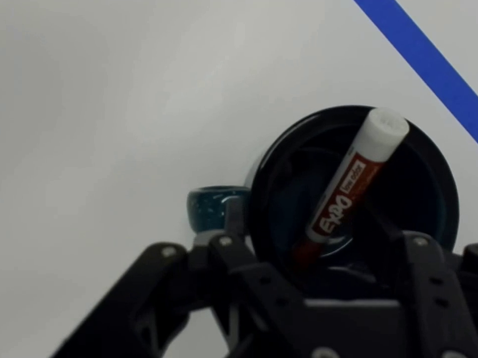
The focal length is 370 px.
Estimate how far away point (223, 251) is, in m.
0.12
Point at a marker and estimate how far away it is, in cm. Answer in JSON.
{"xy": [346, 186], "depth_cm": 17.7}
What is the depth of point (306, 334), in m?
0.07
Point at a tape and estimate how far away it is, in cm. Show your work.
Pixel: (460, 99)
Opposite edges: (450, 111), (473, 91)
Size in the image = √((473 − 450)² + (111 − 91)²) = 30 px
Physical size ≈ 2.2 cm
Depth = focal length × physical size ÷ size in the image = 370 × 2.2 ÷ 30 = 27.1 cm
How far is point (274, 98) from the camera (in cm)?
26.0
